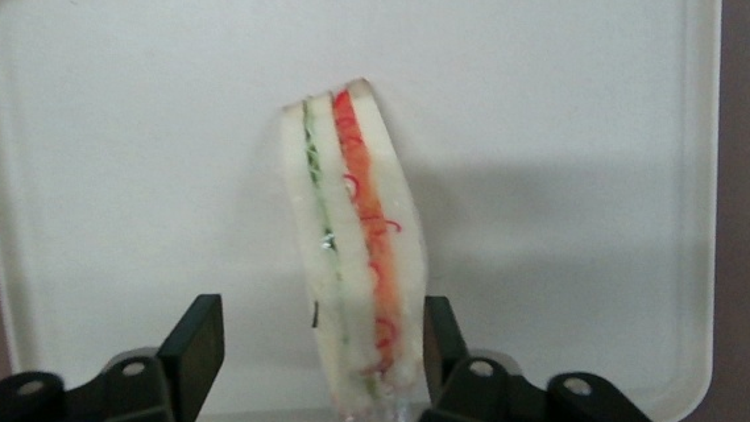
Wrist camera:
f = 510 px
* **straight-line distance the sandwich seen at column 353, row 251 to the tray seen at column 136, row 92:** 147 mm
* **estimated width of the sandwich:** 50 mm
* **length of the sandwich:** 145 mm
* **front-most of the sandwich, the tray:** The sandwich
